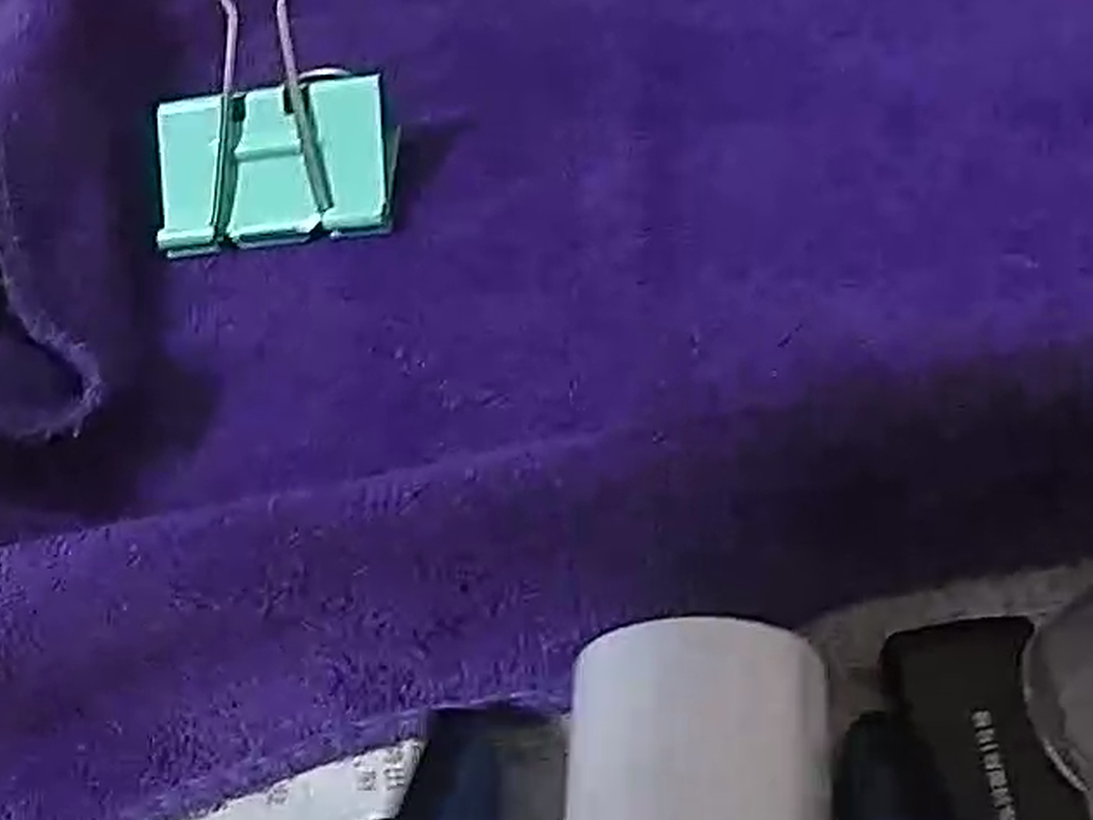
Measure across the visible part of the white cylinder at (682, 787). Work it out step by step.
Actual span: about 2.7 cm
Edge pixels: (567, 787), (830, 787)
Span in the image = 830 - 567 = 263 px
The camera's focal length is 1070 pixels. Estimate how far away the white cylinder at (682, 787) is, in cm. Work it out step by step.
Depth = focal length * actual span / span in the image = 1070 * 2.7 / 263 = 11.0 cm
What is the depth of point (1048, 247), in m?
0.172
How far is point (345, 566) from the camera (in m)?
0.103
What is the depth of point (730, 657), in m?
0.109
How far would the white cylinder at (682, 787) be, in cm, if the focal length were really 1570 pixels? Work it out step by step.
Depth = focal length * actual span / span in the image = 1570 * 2.7 / 263 = 16.1 cm
